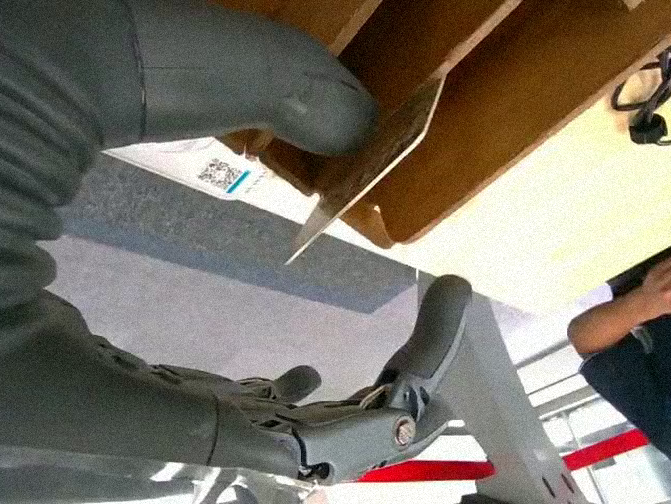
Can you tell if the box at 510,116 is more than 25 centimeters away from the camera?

no

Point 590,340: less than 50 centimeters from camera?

no

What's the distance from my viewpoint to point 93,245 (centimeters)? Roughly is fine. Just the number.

147

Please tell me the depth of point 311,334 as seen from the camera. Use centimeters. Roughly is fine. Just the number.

226

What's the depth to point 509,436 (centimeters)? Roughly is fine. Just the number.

105

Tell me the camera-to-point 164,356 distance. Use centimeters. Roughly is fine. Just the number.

217

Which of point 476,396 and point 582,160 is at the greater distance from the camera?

point 476,396

